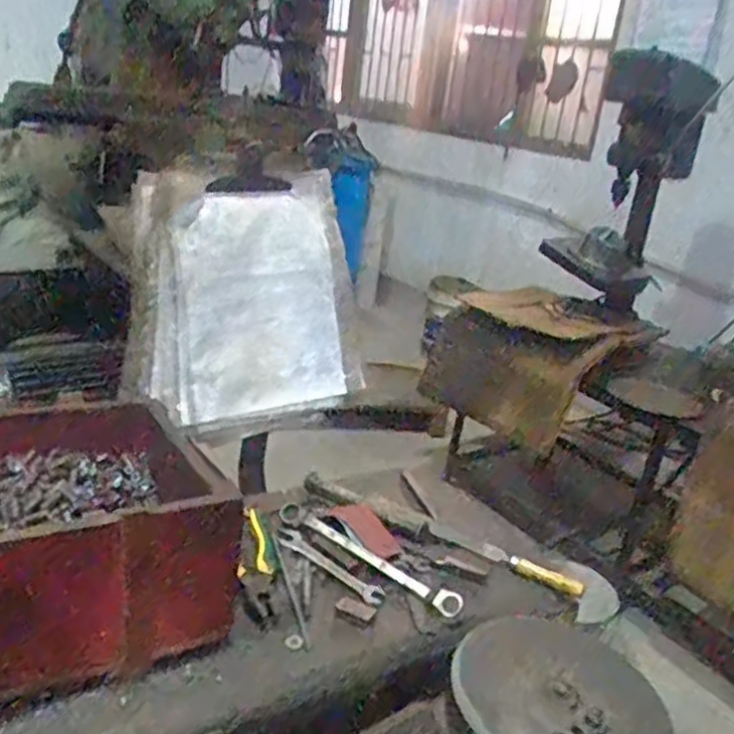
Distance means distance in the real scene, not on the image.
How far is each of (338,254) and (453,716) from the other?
0.630m

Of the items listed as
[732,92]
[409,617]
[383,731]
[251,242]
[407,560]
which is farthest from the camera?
[251,242]

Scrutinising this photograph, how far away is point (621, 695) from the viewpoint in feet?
2.127

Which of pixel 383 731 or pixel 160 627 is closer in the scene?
pixel 383 731

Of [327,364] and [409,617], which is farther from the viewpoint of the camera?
[327,364]

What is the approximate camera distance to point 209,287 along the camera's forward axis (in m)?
0.961

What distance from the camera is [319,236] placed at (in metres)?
1.016

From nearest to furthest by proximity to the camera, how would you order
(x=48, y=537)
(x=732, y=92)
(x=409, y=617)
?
(x=732, y=92)
(x=48, y=537)
(x=409, y=617)

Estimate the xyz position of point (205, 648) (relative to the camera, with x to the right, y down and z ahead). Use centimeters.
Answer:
(-15.5, 27.0, 69.8)

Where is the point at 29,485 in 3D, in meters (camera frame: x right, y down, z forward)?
(-0.329, 0.115, 0.709)

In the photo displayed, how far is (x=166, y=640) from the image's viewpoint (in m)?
0.688

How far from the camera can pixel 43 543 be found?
67.5 cm

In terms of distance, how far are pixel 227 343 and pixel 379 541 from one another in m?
0.325

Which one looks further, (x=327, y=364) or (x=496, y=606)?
(x=327, y=364)

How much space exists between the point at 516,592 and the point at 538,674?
0.149m

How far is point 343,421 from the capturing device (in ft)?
3.472

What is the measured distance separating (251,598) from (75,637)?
0.169 meters

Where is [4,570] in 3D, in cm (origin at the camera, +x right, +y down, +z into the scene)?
(-32.5, 18.2, 65.2)

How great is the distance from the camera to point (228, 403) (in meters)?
0.943

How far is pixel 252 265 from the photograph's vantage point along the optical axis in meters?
1.002

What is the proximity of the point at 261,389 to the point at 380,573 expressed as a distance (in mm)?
300

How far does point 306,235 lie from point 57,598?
56.4 centimetres

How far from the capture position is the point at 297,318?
3.343 feet
